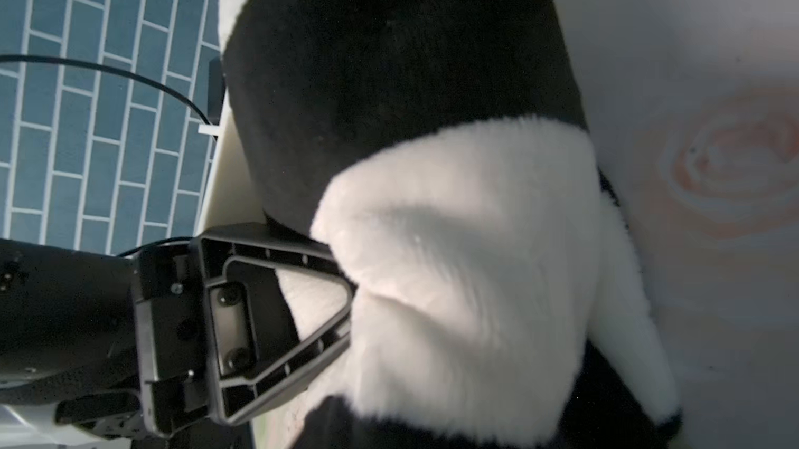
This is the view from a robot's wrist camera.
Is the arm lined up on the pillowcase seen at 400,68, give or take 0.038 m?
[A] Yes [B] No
[B] No
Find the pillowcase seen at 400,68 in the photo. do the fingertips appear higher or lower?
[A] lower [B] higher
[A] lower
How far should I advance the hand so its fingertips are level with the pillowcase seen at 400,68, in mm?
7 mm
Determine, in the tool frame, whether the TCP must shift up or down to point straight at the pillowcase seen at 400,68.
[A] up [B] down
[A] up
